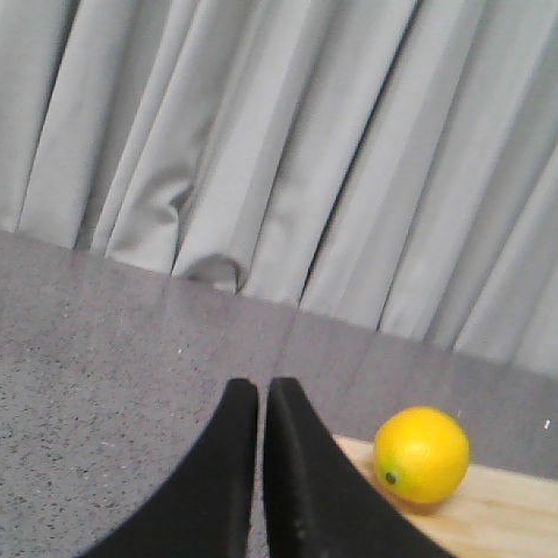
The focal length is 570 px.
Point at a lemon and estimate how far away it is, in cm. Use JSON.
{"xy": [422, 455], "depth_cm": 41.0}
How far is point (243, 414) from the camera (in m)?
0.096
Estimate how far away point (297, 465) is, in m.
0.081
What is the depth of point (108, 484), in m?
0.387
